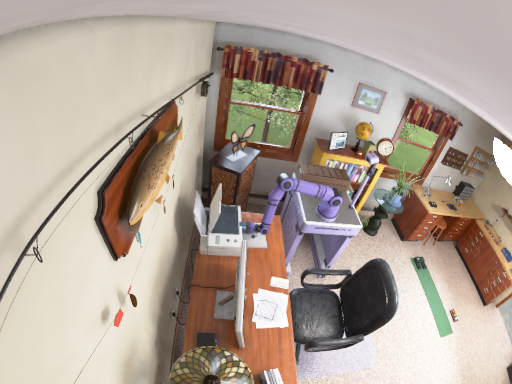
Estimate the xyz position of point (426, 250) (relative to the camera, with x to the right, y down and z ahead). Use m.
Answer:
(2.887, 0.991, 3.119)

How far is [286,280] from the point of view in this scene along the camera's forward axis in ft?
5.205

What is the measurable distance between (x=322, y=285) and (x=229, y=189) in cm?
129.3

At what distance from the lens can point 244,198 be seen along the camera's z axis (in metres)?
2.672

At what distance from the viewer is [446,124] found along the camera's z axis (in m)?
2.366

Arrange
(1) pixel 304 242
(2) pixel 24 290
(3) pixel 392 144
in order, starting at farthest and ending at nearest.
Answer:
(1) pixel 304 242, (3) pixel 392 144, (2) pixel 24 290

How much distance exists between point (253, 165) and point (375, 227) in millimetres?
2054

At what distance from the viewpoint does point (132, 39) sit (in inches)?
20.51

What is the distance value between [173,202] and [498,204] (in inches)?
205.85

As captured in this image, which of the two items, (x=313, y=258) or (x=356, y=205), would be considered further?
(x=356, y=205)

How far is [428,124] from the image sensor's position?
7.789ft

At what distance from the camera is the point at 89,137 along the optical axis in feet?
1.466

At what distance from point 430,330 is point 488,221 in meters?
2.458

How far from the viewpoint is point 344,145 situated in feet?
8.170

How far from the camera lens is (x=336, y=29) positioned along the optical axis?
247 millimetres

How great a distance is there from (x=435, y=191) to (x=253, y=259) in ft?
11.347

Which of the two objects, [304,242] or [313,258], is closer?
[313,258]

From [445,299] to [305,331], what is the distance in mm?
2664

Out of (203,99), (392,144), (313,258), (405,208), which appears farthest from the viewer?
(405,208)

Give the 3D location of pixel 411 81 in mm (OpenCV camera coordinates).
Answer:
(1859, -1321, 2130)

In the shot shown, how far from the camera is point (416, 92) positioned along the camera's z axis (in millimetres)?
2212

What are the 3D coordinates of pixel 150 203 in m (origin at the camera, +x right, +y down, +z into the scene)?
(-0.362, 0.040, 0.743)
